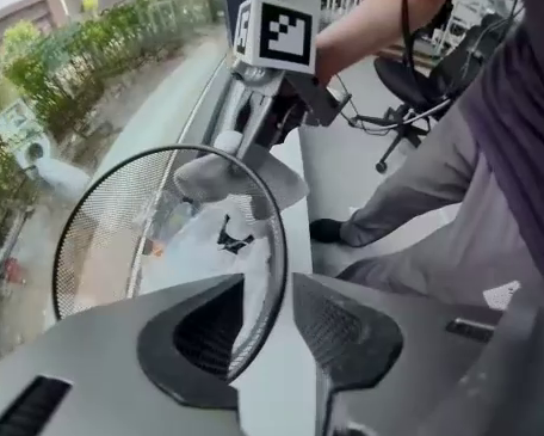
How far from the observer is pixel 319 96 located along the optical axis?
0.156 meters

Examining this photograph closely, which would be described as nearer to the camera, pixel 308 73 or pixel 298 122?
pixel 308 73

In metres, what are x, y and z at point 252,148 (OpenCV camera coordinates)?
(-0.021, -0.075, 0.185)

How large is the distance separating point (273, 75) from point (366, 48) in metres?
0.145

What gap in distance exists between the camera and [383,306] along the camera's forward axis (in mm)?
68

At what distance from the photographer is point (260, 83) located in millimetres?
146

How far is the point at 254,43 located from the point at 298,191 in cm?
20.7

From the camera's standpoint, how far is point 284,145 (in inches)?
20.07

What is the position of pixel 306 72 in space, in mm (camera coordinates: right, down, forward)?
(31, -127, 126)

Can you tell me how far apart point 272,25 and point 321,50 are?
0.292 feet

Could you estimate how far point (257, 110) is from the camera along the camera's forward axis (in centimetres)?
16.5

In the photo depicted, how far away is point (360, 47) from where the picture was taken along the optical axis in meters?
0.149

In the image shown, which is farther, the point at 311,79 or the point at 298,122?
the point at 298,122

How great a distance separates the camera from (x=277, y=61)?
4.52 inches

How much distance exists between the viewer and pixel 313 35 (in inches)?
4.28

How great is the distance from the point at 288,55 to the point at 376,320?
18.5cm

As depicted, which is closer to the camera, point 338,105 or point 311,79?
point 311,79
